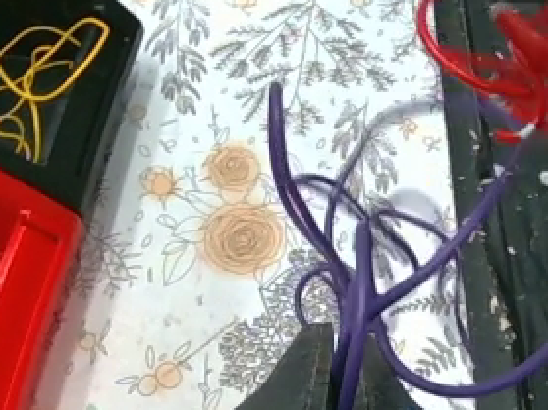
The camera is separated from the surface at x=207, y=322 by 0.364 meters.
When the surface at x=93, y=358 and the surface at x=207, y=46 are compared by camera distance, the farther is the surface at x=207, y=46.
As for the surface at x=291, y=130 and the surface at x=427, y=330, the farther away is the surface at x=291, y=130.
